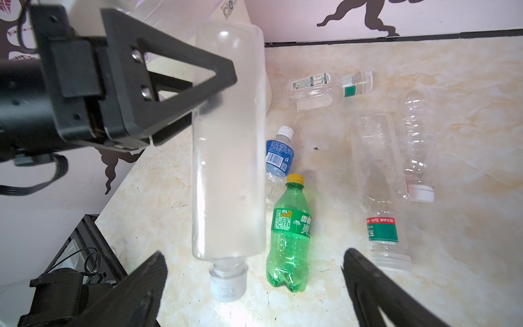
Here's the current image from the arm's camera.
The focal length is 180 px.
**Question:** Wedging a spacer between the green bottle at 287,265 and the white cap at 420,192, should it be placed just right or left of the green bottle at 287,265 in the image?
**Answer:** right

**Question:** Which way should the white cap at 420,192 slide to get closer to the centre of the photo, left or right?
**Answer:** left

